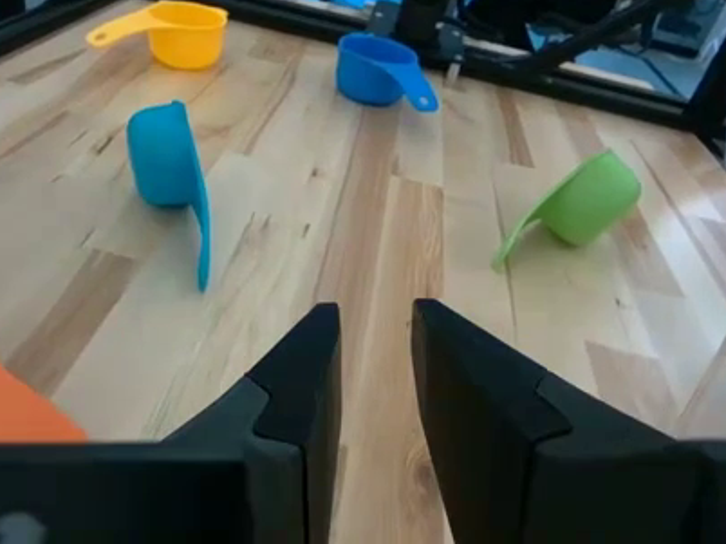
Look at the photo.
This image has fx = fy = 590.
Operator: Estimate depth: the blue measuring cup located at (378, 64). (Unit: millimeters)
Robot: Roughly 558 millimeters from the viewpoint.
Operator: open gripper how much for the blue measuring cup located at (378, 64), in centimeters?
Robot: Around 9 centimeters, I'd say.
